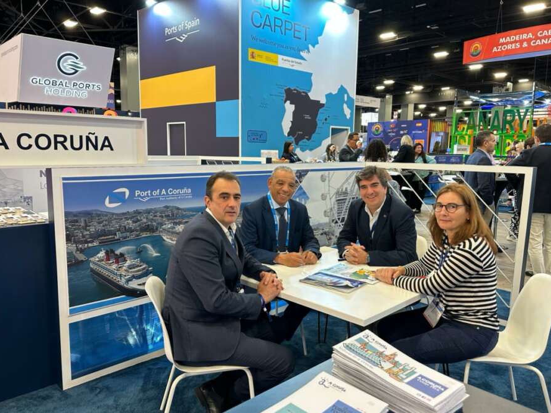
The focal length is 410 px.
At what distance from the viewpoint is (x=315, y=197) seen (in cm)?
383

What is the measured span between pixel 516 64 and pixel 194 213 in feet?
56.2

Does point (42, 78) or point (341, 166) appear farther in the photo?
point (341, 166)

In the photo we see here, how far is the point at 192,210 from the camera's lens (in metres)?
2.93

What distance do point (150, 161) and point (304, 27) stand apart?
4.19 metres

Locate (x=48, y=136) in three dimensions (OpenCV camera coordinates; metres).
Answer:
(-1.37, -0.42, 2.47)

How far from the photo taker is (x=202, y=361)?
182 cm

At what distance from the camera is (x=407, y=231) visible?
2.57 m

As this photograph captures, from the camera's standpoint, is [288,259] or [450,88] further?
[450,88]

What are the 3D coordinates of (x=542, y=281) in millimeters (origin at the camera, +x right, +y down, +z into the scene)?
(1299, 363, 1980)

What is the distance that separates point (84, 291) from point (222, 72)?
5.17 m

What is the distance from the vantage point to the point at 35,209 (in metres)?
4.44

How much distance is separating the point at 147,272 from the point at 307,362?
1.26m

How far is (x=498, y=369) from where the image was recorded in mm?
2744

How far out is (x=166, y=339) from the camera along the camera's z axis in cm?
185

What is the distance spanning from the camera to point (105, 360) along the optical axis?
8.76 ft

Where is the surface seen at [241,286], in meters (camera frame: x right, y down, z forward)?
(-0.18, 0.44, 2.24)

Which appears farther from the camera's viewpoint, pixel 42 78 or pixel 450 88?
pixel 450 88

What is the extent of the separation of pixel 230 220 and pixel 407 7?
32.3ft

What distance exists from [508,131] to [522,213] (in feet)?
29.2

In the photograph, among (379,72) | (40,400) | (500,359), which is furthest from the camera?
(379,72)

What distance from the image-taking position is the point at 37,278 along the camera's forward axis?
94.6 inches

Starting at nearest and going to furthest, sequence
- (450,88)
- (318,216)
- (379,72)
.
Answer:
(318,216), (379,72), (450,88)
